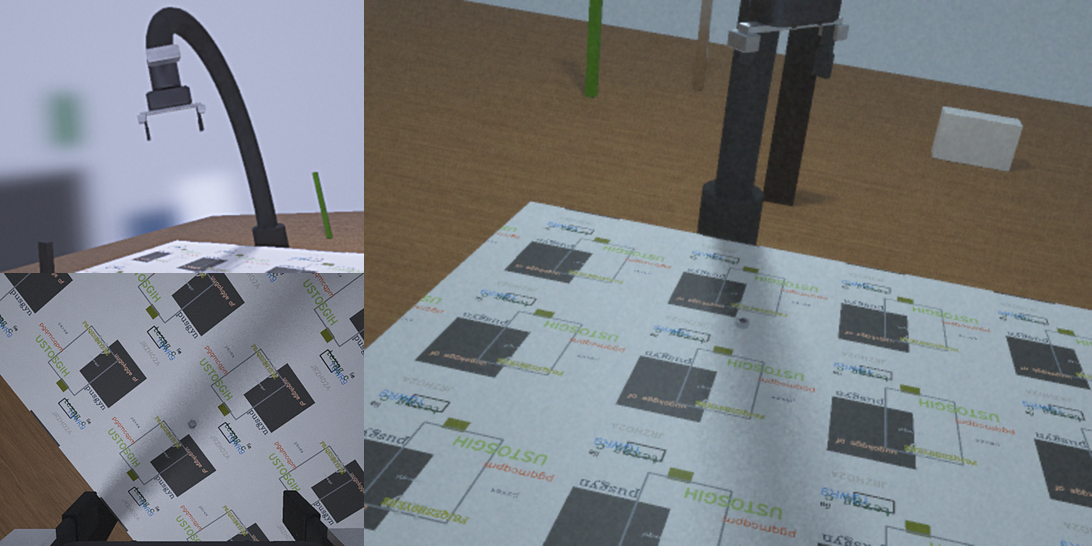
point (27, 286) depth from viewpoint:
378 millimeters
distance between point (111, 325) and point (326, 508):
455 millimeters
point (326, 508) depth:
394 millimeters
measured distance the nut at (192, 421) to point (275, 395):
135 millimeters
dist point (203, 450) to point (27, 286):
381 millimeters
